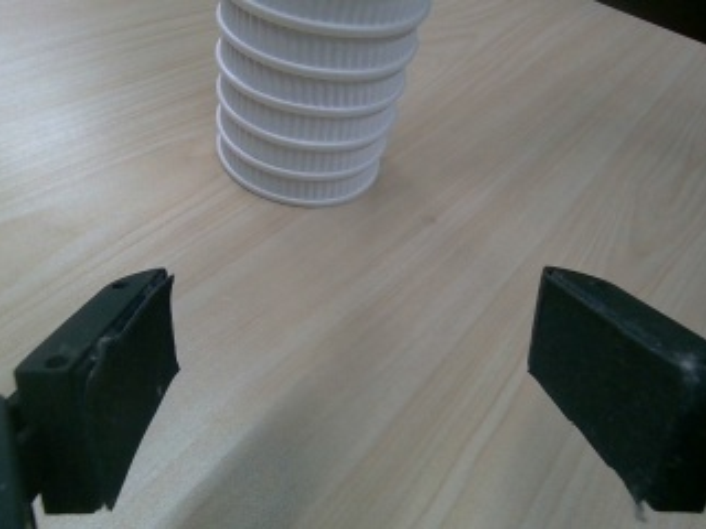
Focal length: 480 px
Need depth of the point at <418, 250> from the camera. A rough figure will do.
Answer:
20 cm
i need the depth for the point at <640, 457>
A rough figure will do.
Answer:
7 cm
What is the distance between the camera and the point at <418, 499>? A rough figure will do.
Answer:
14 cm
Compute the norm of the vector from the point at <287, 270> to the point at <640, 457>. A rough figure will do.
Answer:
13 cm
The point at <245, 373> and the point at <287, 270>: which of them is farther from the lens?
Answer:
The point at <287, 270>
